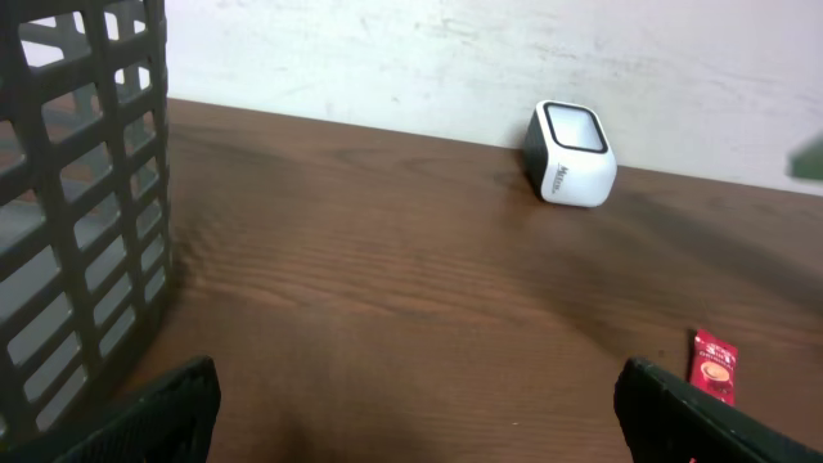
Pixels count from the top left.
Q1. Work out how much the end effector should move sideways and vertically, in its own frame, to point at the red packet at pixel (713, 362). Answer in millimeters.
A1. It's 239mm right and 166mm down.

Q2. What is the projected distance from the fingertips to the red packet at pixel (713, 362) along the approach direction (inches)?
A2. Looks like 7.1in.

